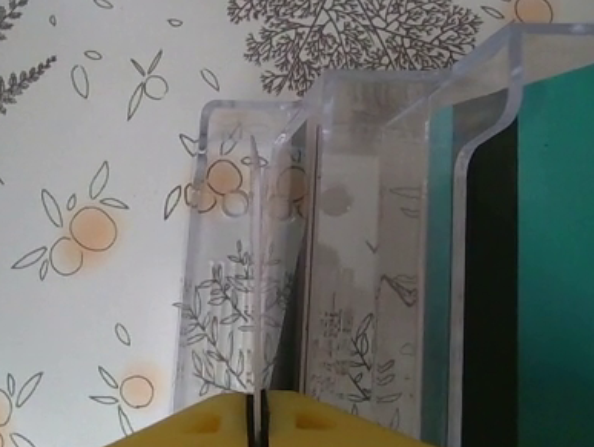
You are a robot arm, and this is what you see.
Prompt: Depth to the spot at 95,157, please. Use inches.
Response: 6.2 in

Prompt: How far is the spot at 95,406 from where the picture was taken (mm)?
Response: 150 mm

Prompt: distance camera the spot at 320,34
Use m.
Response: 0.163 m

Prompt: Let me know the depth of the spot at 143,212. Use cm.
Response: 15.6 cm

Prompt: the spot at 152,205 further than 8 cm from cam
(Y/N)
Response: Y

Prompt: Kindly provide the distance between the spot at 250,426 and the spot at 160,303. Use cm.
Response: 7.9 cm

